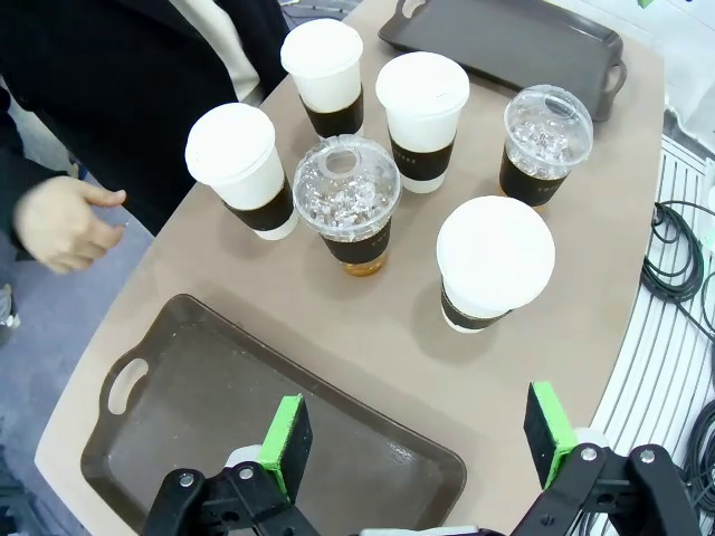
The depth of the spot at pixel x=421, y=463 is 38.2 centimetres.
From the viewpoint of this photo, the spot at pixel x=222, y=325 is 44.4 centimetres away.
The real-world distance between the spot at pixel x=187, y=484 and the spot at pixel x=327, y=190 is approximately 26.4 centimetres.
